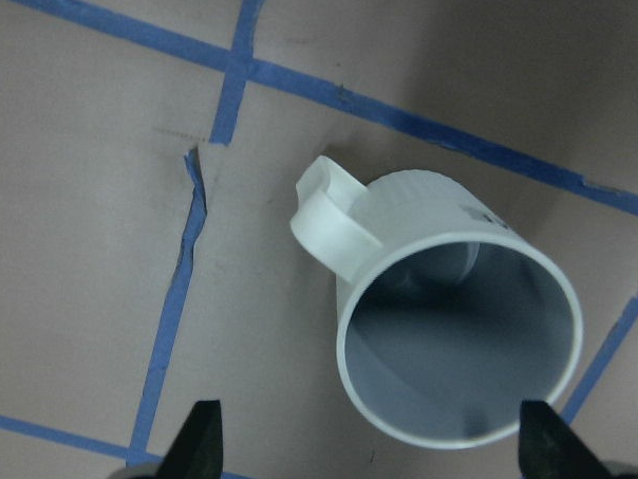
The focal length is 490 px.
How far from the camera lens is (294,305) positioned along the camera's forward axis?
26.5 cm

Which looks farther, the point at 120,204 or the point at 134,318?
the point at 134,318

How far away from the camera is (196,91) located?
22.5cm

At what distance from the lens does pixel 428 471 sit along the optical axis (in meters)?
0.310

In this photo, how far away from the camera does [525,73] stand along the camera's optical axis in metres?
0.223

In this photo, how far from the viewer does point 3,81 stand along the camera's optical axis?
0.224 meters

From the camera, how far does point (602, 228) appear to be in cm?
25.0

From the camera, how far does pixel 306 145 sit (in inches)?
9.23

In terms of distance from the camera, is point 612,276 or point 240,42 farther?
point 612,276

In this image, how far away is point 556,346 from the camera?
6.91 inches

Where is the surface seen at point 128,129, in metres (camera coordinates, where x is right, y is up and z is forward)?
(-0.089, 0.052, 0.231)

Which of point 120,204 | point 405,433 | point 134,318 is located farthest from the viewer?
point 134,318

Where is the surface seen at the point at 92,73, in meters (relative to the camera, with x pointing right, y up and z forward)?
(-0.102, 0.075, 0.222)

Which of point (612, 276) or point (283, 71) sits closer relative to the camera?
point (283, 71)

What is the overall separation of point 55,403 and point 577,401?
1.008 ft

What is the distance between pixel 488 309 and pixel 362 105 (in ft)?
0.369

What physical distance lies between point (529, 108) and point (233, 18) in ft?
0.464

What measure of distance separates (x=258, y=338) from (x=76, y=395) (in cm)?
11.2

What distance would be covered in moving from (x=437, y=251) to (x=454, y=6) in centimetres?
11.4

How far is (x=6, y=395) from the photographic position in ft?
0.937

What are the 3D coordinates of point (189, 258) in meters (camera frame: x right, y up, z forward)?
(-0.067, -0.010, 0.255)

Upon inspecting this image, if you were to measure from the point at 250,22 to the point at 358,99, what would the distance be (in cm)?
5.8

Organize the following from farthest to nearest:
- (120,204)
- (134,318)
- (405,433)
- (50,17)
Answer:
(134,318) > (120,204) > (50,17) > (405,433)
